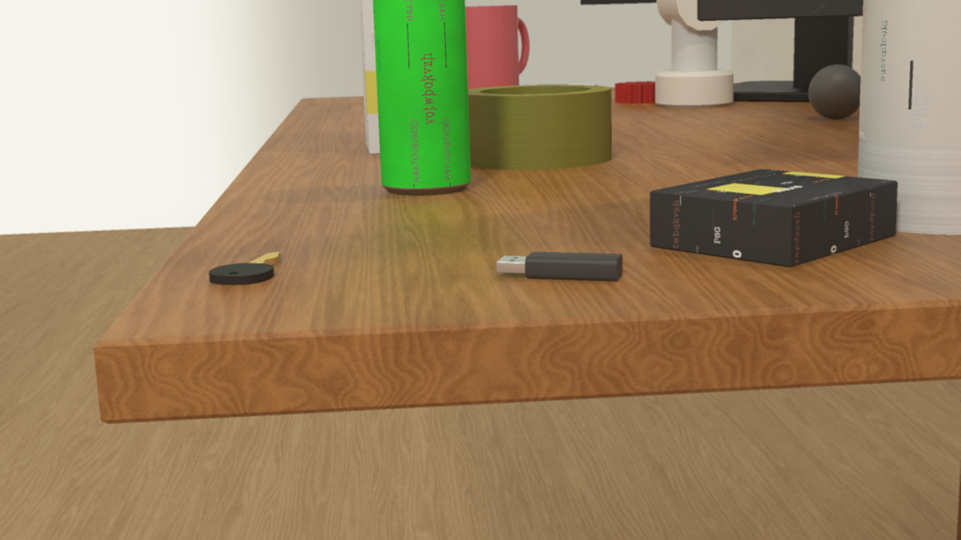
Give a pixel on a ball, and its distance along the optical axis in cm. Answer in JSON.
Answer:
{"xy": [835, 91], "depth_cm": 105.5}

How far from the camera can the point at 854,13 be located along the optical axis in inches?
26.90

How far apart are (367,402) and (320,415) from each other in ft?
8.19

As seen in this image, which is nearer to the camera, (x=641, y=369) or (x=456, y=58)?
(x=641, y=369)

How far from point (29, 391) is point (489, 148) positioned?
260.8cm

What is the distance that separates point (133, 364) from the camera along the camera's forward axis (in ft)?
1.41

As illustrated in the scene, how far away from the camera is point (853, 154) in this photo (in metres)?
0.85

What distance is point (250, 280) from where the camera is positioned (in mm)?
506

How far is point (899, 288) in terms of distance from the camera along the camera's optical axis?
18.38 inches

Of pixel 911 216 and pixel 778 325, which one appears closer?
pixel 778 325

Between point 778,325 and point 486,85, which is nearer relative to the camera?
point 778,325

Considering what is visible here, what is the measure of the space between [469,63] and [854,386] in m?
1.87

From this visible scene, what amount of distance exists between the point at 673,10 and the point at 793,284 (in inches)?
30.85

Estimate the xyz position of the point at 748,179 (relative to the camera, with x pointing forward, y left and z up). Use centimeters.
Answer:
(57.5, -12.2, 4.1)

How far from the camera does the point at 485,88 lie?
888 mm

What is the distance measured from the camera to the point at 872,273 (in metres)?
0.49

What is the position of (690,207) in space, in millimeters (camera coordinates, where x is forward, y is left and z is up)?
(537, -90, 27)

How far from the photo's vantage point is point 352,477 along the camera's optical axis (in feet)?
8.23
